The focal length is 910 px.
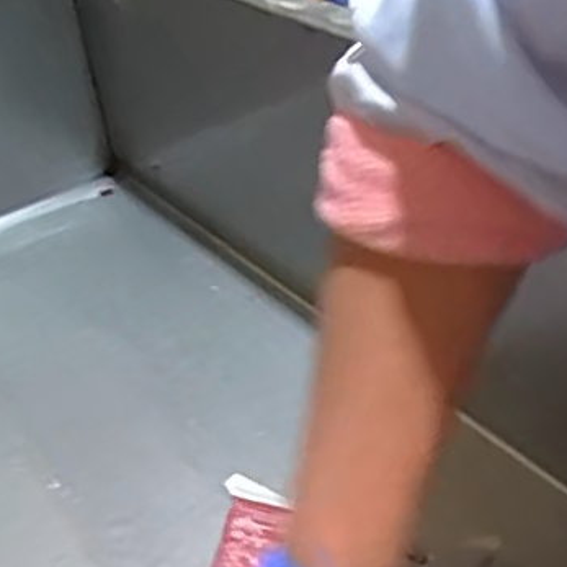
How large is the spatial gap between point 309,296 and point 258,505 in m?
0.23

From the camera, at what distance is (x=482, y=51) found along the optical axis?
0.27 m

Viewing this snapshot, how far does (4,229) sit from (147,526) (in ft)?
1.20

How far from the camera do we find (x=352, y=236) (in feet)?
1.12

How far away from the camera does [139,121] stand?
3.255 ft

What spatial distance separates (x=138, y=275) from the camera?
753 millimetres

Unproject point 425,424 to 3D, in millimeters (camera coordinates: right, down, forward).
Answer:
(54, 52, 347)

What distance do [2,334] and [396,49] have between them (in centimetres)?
47.6

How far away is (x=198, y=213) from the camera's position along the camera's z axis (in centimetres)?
81.9

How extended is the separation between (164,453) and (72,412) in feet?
0.26

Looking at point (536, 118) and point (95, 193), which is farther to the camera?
point (95, 193)

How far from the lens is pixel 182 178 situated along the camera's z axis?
0.86m

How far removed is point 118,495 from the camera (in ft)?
1.86

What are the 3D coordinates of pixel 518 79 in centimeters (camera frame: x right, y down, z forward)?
(7.2, -6.2, 27.0)

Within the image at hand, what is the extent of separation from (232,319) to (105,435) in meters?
0.13

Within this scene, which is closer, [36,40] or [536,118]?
[536,118]

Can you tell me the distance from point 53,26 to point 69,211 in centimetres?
17.0

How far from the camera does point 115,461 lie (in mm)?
593

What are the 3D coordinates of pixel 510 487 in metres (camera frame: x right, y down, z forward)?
(0.119, 0.106, 0.481)

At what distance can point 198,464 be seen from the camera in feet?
1.91
